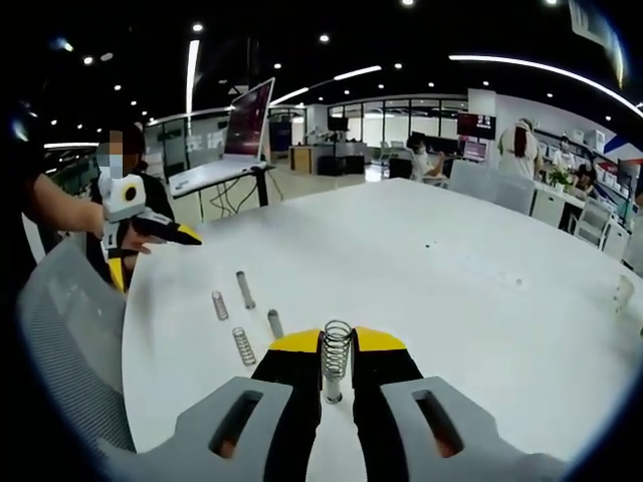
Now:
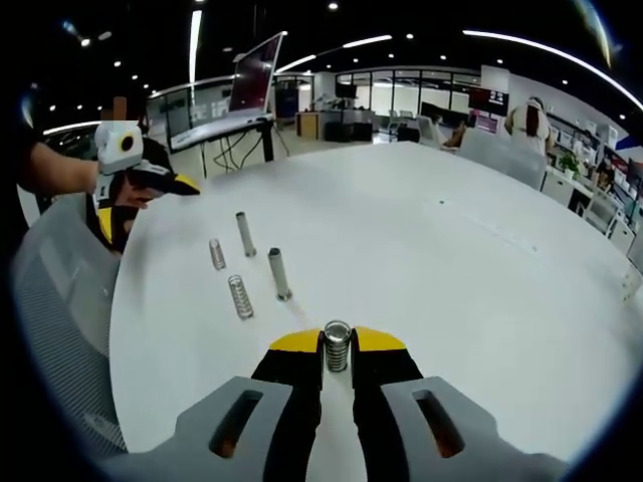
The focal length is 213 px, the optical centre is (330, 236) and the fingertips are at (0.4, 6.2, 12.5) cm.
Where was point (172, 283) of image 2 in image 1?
[179, 330]
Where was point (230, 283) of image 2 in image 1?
[234, 334]
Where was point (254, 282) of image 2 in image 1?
[255, 333]
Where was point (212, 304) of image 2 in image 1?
[218, 352]
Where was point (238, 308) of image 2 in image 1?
[242, 356]
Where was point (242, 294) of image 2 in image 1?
[245, 344]
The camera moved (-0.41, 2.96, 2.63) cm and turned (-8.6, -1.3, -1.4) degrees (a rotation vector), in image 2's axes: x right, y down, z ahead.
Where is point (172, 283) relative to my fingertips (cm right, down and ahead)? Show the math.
Match in image 1: (179, 330)
Lens distortion: too large to triangulate
Estimated depth ≈ 20.9 cm
Right of the camera ≈ -19.8 cm
Down from the camera ≈ 5.9 cm
From the fingertips = (right, down, depth) - fingertips = (-19.8, 5.9, 20.9) - (0.4, 6.2, 12.5) = (-20.2, -0.3, 8.4) cm
Between the fingers? no
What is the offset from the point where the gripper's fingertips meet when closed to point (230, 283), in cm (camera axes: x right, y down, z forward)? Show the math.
Match in image 1: (234, 334)
Lens distortion: too large to triangulate
Estimated depth ≈ 20.7 cm
Right of the camera ≈ -10.7 cm
Down from the camera ≈ 5.1 cm
From the fingertips = (right, down, depth) - fingertips = (-10.7, 5.1, 20.7) - (0.4, 6.2, 12.5) = (-11.1, -1.1, 8.2) cm
Between the fingers? no
